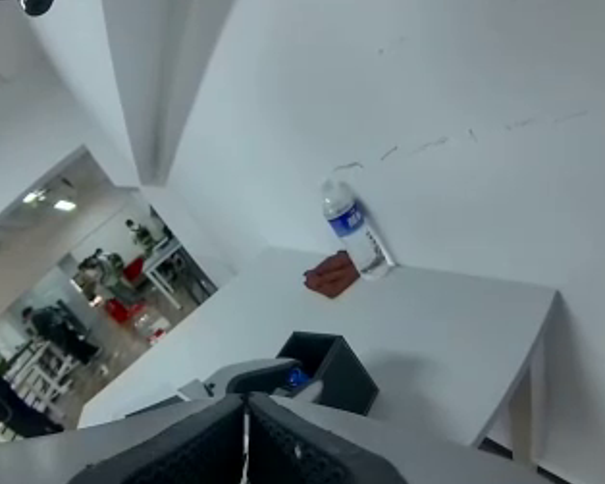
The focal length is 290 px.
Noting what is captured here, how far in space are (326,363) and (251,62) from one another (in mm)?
460

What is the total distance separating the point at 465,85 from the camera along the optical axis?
0.262m

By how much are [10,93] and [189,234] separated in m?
1.893

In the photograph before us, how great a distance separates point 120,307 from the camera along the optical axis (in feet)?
11.878

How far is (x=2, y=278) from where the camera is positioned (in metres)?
2.778

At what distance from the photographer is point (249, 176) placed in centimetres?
79.5

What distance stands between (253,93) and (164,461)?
21.84 inches

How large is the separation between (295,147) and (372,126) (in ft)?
0.634

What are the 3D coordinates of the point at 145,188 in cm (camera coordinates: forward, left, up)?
(203.9, 120.6, 43.7)

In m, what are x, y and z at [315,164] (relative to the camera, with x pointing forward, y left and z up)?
(0.546, -0.026, 0.144)

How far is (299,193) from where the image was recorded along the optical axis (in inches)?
26.13

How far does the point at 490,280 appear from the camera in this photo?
40.6 cm

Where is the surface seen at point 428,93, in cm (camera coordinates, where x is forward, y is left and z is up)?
(29.7, -14.0, 15.7)

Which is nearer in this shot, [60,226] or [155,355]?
[155,355]

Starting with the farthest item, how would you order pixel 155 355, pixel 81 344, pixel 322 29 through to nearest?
pixel 81 344, pixel 155 355, pixel 322 29

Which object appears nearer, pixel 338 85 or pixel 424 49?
pixel 424 49

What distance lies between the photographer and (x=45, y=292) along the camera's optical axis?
307.8 centimetres

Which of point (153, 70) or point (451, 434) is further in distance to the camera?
point (153, 70)

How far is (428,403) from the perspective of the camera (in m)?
0.317

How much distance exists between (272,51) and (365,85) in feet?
0.513

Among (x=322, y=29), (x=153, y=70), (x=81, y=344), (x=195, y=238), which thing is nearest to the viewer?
(x=322, y=29)

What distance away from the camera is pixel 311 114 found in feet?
1.473

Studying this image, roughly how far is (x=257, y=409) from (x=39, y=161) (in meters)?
2.494
